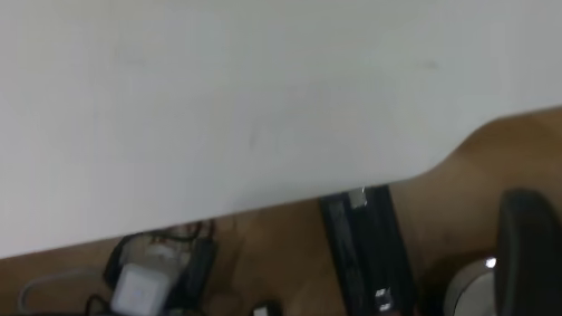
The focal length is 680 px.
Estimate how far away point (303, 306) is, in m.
1.303
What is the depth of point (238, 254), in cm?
130.2
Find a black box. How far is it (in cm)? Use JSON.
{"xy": [361, 252], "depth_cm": 129.2}
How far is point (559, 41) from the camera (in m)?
0.397
